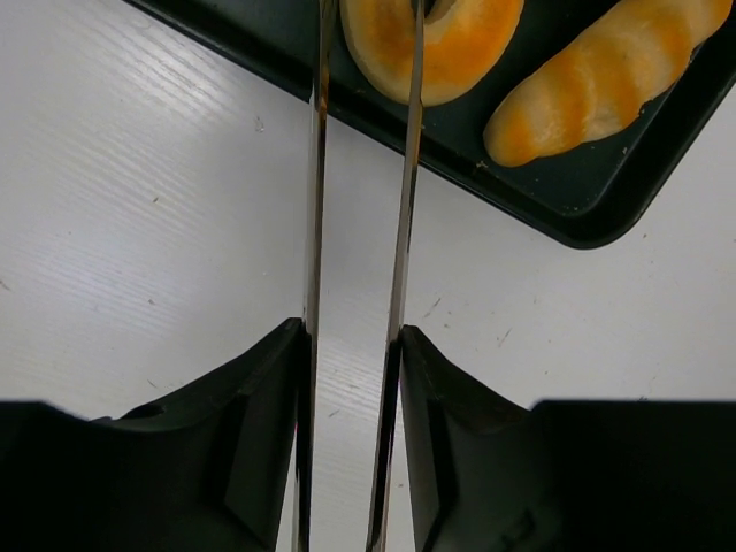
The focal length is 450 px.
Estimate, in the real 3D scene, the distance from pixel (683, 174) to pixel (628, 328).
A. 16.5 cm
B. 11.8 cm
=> B
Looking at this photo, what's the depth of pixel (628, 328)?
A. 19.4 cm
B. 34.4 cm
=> B
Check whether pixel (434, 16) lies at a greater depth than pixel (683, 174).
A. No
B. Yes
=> A
